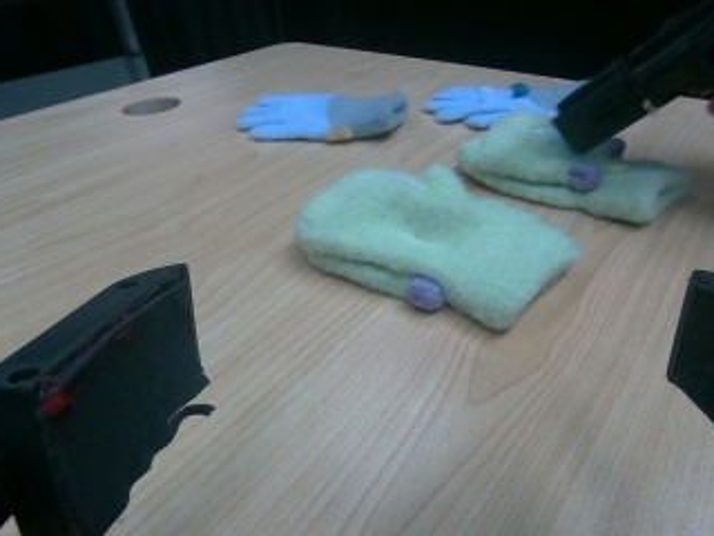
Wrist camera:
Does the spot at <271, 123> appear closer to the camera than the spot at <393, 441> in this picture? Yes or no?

No

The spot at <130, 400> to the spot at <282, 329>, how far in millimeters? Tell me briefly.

120 millimetres or so.

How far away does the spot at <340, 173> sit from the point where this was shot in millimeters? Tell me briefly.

I'd estimate 305 millimetres.

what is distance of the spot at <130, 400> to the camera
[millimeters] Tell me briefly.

72 millimetres from the camera.

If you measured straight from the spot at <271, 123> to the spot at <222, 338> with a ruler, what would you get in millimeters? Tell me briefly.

approx 223 millimetres

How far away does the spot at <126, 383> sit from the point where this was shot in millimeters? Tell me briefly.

Approximately 71 millimetres.

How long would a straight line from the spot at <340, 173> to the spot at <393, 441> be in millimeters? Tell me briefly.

The distance is about 194 millimetres.

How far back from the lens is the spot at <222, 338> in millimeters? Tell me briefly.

About 190 millimetres from the camera.

